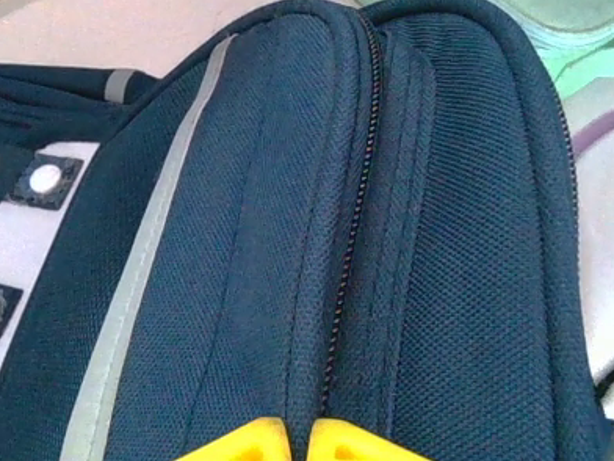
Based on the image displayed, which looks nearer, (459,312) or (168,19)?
(459,312)

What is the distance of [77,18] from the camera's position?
1.561 ft

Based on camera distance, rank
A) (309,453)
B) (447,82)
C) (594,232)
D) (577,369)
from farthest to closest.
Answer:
1. (594,232)
2. (447,82)
3. (577,369)
4. (309,453)

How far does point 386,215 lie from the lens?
0.117 meters

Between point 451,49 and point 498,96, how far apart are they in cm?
1.8

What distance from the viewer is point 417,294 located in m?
0.113

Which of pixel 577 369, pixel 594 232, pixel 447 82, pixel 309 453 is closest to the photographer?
pixel 309 453

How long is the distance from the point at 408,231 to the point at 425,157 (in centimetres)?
1.7

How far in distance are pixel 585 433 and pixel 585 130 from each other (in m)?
0.410

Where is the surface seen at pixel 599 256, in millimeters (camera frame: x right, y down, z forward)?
(197, 17, 419)

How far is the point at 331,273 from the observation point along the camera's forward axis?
106 millimetres

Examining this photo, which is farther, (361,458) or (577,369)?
(577,369)

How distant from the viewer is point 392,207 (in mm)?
118

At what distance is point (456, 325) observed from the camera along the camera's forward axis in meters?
0.109

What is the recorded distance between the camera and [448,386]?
10.5cm

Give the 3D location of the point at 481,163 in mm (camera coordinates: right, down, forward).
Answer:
(34, -13, 120)

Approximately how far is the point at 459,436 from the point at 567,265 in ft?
0.118

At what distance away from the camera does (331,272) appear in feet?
0.348

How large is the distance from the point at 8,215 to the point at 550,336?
0.320m

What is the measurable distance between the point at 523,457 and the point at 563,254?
0.036 metres

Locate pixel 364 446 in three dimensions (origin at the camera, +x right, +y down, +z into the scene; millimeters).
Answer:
(8, 29, 82)

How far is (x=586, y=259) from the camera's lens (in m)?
0.417

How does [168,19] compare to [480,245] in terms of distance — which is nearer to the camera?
[480,245]
